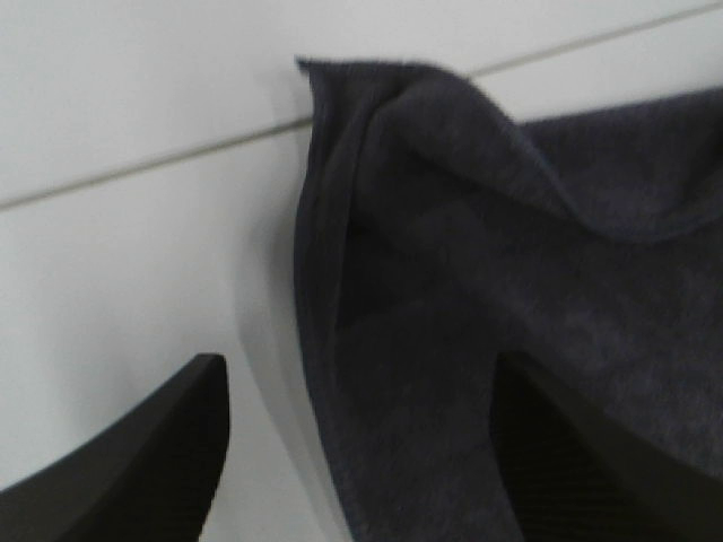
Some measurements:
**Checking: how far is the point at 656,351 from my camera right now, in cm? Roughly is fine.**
21cm

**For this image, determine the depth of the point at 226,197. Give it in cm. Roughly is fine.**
20cm

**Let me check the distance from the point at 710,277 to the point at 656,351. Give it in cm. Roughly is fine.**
4cm

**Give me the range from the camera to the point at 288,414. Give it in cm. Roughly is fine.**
19cm

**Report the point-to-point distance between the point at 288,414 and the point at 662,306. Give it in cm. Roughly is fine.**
15cm

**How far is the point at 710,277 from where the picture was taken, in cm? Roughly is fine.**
22cm

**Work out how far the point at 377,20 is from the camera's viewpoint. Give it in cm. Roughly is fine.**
23cm

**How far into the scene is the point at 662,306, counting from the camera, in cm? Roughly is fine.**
22cm

